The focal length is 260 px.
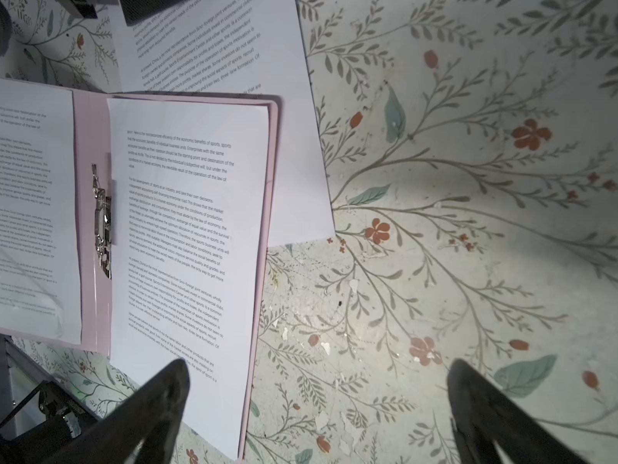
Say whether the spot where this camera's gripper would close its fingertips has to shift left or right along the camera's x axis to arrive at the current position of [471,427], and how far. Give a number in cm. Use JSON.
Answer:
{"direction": "right", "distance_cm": 4.9}

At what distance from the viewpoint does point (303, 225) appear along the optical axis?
19.4 centimetres

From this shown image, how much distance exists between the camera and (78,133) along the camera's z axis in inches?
12.14

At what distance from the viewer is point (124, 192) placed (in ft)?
0.969

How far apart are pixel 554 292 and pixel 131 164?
0.359 m

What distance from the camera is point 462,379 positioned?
0.282ft

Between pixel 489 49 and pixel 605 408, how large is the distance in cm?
17.7

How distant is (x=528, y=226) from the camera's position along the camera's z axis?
0.129m

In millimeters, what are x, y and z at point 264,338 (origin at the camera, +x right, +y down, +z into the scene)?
(-38, 85, 225)

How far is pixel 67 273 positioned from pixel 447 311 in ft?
1.453

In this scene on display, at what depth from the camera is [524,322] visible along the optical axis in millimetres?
134

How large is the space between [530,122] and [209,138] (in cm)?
21.9

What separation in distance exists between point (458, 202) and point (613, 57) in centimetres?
8.3

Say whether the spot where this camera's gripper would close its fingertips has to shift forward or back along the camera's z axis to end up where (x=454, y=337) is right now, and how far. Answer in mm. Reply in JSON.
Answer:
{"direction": "forward", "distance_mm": 57}

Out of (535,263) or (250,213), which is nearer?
(535,263)

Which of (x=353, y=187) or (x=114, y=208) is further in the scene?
(x=114, y=208)

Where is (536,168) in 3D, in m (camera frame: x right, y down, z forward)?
(0.114, -0.030, 0.124)

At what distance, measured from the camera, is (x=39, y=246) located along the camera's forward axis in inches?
13.85

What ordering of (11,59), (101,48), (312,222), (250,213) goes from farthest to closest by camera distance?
(11,59) > (101,48) > (250,213) > (312,222)

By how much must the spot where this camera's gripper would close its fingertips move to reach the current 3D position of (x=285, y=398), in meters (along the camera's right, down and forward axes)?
(-0.022, 0.082, 0.127)

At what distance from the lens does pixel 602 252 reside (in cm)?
11.7

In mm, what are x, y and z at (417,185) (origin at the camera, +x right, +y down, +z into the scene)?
(65, -26, 152)

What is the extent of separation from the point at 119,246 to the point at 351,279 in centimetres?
28.2

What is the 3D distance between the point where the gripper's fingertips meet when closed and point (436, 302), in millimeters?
95

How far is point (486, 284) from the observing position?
14.1cm

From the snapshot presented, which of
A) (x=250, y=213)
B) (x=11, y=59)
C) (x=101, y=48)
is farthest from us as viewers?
(x=11, y=59)

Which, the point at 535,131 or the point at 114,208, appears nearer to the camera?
the point at 535,131
